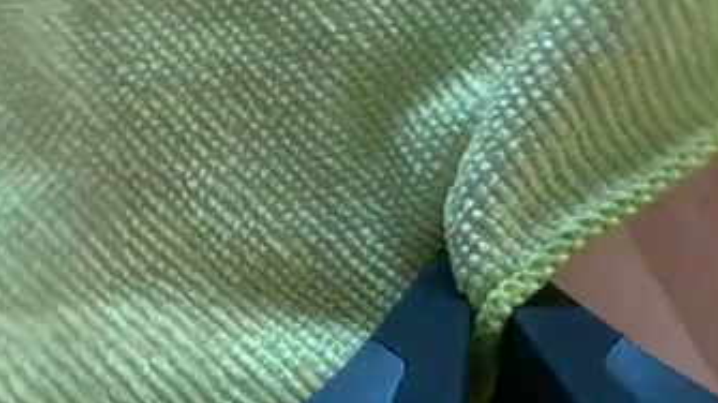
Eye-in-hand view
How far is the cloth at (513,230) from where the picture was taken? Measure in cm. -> 9.7 centimeters.
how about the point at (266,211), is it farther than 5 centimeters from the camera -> Yes.
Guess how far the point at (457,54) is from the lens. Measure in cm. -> 10.5 centimeters.
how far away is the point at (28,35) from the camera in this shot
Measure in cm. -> 10.7 centimeters.
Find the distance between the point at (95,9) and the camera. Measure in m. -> 0.106 meters.
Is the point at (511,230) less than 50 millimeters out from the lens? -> No.
